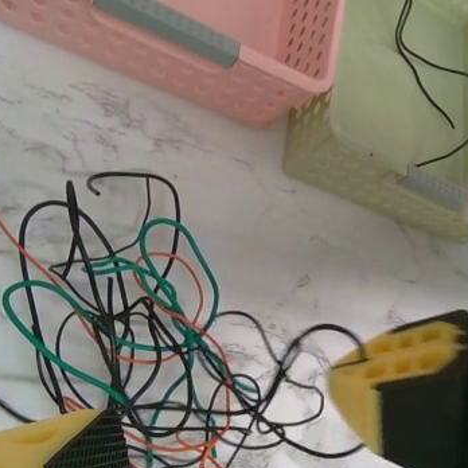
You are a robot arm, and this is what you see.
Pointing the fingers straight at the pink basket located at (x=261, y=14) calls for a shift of 4.5cm left and 5.3cm up.
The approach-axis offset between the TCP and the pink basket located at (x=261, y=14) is 40.5cm.
